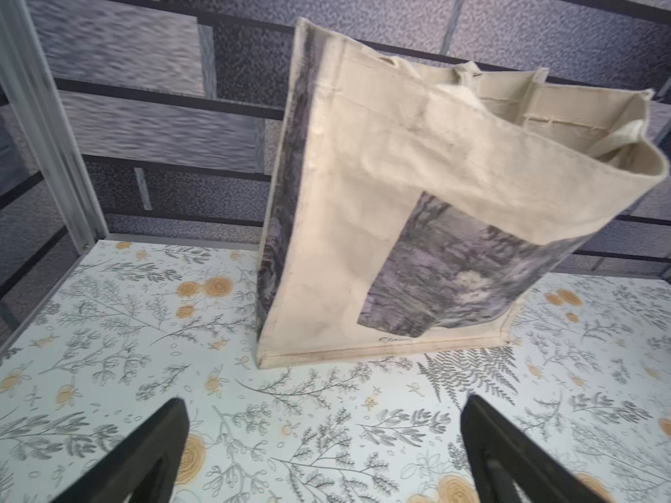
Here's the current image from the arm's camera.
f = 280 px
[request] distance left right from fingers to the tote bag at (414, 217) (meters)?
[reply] Right: 0.068 m
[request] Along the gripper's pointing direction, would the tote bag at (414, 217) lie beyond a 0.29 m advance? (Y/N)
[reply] N
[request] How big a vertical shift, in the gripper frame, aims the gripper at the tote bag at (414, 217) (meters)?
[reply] Up: 0.015 m
